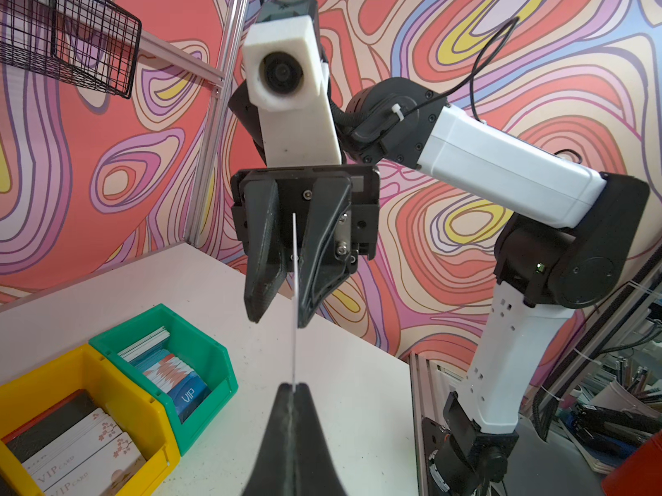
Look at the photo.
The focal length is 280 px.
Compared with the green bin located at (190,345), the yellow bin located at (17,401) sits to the left in the photo.
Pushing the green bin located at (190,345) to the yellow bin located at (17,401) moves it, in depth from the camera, closer
